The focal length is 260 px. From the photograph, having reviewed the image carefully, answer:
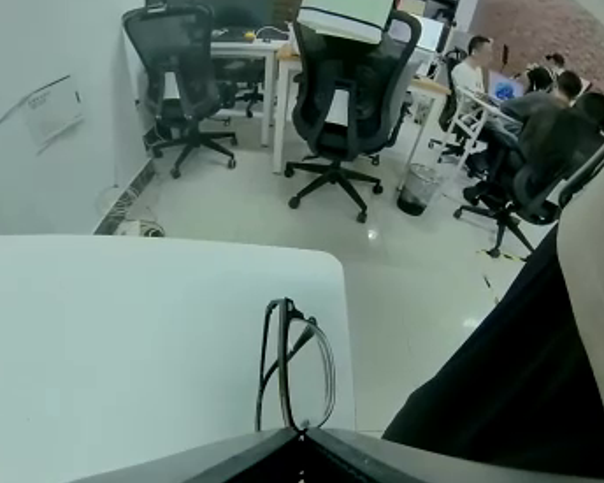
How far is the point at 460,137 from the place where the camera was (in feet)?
8.21

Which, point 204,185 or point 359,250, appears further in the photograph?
point 204,185

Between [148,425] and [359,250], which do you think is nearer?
[148,425]

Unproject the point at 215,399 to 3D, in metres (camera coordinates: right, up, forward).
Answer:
(-0.051, -0.090, 0.130)

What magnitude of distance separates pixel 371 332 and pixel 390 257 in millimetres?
495

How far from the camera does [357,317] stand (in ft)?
3.61

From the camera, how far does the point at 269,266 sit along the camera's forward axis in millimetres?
211

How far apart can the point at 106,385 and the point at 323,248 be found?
127.7cm

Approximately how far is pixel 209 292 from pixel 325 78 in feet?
4.25

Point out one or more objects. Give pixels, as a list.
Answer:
- folded glasses [295,362]

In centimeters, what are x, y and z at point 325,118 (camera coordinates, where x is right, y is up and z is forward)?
(11.1, 58.8, 125.0)

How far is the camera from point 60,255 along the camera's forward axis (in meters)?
0.19

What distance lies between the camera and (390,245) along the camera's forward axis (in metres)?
1.47

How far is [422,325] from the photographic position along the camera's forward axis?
1104mm

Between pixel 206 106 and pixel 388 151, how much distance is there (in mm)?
1604

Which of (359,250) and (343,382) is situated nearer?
(343,382)

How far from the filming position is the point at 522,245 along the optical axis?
5.628 ft

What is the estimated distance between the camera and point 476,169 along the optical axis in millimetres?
2384
